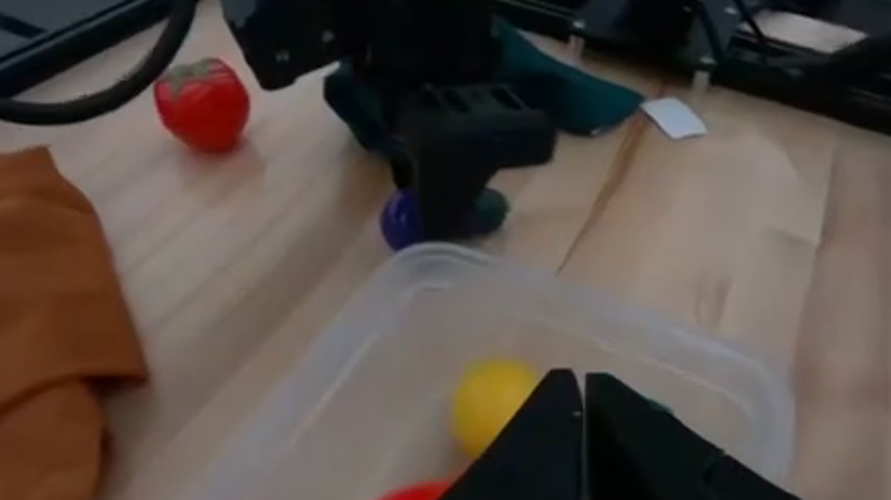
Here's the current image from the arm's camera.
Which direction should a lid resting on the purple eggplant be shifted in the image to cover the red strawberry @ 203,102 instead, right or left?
left
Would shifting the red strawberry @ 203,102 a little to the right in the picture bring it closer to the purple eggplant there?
yes
